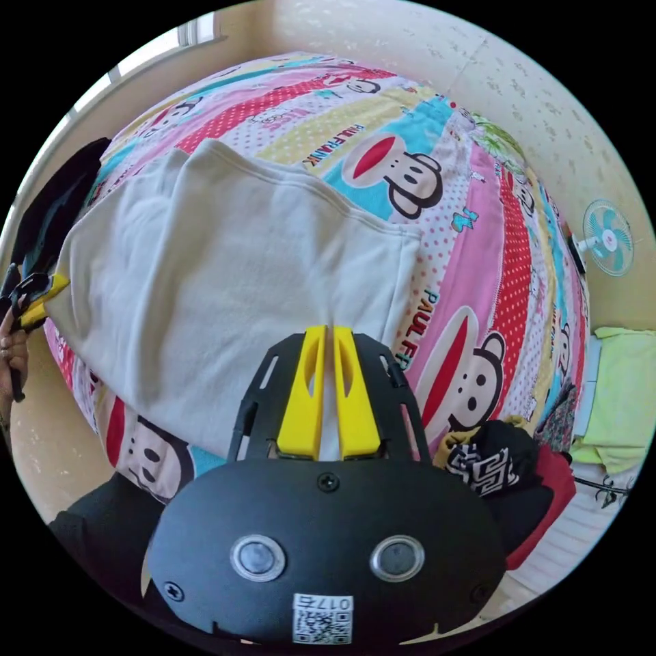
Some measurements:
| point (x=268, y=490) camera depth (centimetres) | 4.3 |
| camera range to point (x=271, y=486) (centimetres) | 4.4 |
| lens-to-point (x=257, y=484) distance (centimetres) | 4.4 |
